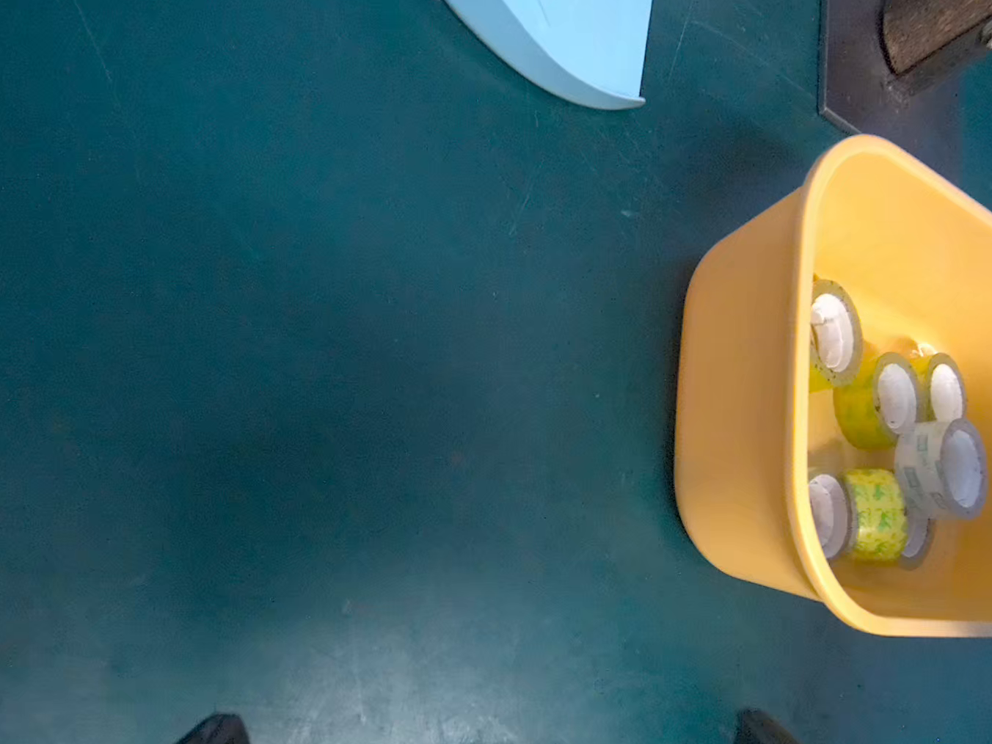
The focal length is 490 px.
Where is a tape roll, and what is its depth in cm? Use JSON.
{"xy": [941, 462], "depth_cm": 22.3}
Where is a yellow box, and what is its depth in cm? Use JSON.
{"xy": [946, 279], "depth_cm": 24.0}
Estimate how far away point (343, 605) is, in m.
0.150
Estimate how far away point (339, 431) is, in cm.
15.2
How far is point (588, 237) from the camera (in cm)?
19.5
